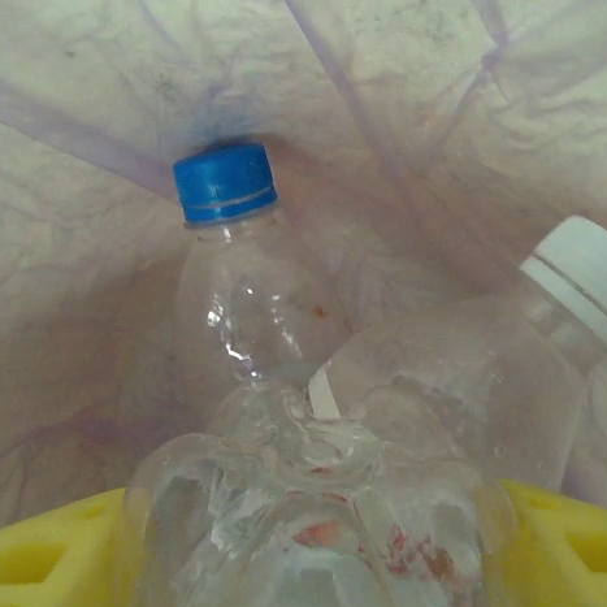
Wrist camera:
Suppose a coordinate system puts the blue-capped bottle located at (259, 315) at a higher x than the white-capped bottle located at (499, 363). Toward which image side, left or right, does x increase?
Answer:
Left
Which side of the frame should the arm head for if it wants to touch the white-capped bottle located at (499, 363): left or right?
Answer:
Right
